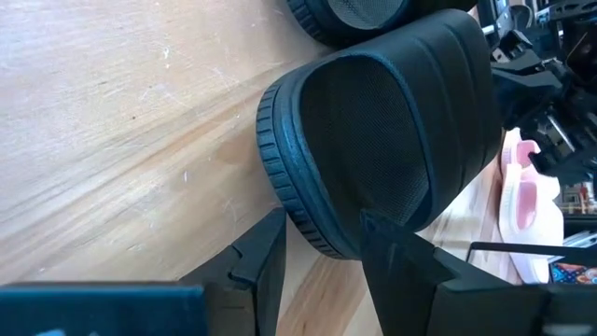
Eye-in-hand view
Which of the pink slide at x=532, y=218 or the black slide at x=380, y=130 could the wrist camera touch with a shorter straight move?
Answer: the black slide
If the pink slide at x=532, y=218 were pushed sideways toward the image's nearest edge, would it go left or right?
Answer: right
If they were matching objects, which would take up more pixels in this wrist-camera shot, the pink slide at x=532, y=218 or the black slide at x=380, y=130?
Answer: the black slide
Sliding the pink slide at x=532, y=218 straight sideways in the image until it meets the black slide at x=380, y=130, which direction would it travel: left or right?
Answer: left
